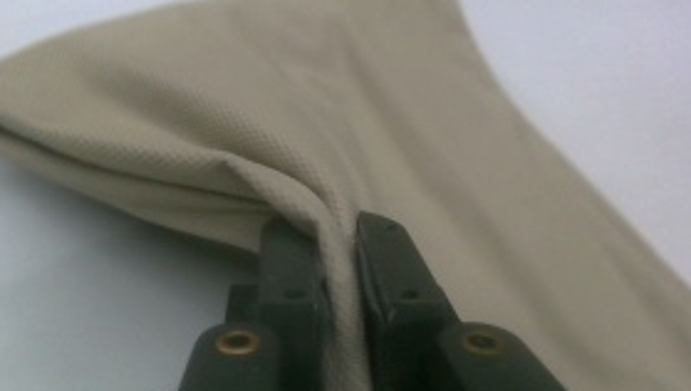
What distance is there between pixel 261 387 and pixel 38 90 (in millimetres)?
88

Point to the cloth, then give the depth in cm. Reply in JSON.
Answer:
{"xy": [310, 90], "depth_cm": 17.7}

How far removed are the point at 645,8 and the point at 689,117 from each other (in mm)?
92

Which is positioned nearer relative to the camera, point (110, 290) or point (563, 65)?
point (110, 290)

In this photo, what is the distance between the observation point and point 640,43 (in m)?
0.314

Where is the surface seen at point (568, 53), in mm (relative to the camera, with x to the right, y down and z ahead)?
(108, -69, 283)

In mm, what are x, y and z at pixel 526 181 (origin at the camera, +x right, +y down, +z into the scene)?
(62, -4, 196)

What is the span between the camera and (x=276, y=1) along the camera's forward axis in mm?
197

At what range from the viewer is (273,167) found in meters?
0.096

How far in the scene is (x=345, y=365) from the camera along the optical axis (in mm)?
82

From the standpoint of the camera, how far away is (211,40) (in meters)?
0.169

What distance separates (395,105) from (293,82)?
36 mm

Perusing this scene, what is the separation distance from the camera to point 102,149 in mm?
94

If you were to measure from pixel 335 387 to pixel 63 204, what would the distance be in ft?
0.334

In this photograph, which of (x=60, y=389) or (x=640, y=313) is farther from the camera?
(x=640, y=313)

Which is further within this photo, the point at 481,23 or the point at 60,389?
the point at 481,23

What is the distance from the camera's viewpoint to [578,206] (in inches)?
8.16

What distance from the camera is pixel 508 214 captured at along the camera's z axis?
0.178 m
